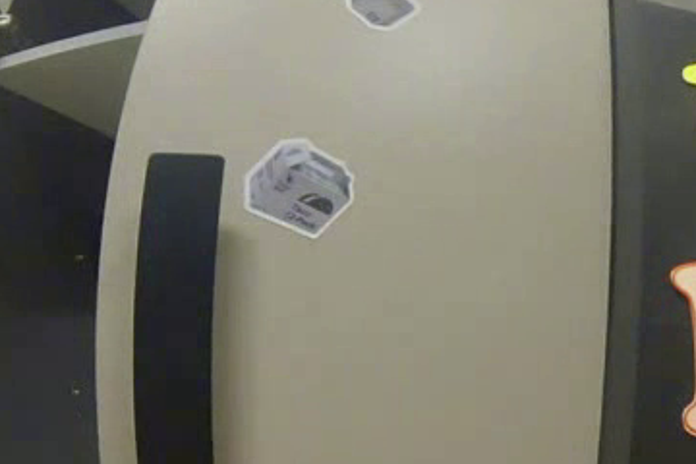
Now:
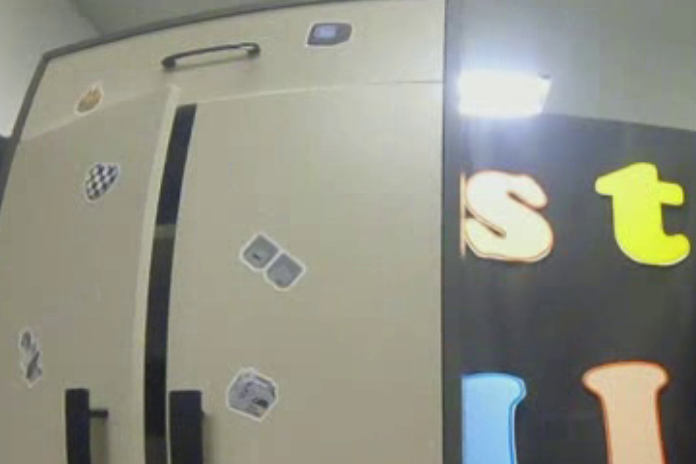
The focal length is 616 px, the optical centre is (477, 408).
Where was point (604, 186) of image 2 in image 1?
[692, 75]
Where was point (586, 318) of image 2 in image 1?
[673, 209]
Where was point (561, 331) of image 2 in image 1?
[648, 223]
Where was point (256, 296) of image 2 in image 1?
[336, 45]
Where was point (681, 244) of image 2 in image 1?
out of view
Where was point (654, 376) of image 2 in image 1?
out of view
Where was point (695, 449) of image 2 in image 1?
out of view
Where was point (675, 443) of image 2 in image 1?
out of view
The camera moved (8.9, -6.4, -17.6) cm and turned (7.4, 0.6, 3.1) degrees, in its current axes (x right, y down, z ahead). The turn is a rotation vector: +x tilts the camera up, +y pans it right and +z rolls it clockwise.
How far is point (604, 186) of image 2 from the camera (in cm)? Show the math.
Same point in image 1: (692, 75)
Lens distortion: too large to triangulate
Depth ~ 121.1 cm
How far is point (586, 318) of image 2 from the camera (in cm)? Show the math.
Same point in image 1: (673, 209)
Lens distortion: too large to triangulate
Depth ~ 113.5 cm
